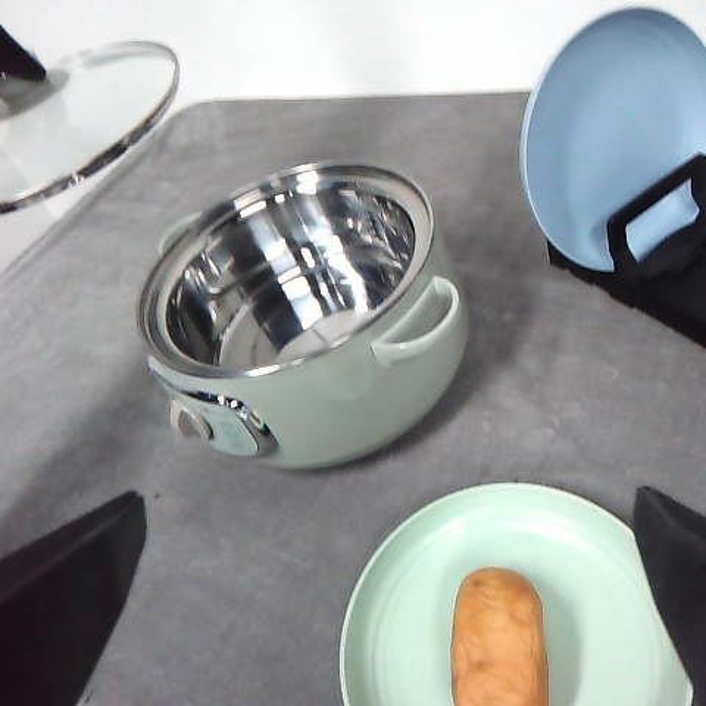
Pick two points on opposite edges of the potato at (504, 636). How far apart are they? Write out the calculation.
Physical size: about 4.9 cm
Edge pixels: (452, 636), (543, 636)
Size in the image = 543 - 452 = 91 px
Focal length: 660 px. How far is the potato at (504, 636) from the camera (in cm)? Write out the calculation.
Distance = focal length * physical size / size in the image = 660 * 4.9 / 91 = 35.5 cm
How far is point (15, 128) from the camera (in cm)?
38.7
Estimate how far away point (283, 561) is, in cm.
48.8
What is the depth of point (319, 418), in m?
0.46
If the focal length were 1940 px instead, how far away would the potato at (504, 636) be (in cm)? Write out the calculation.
Distance = focal length * physical size / size in the image = 1940 * 4.9 / 91 = 104.5 cm
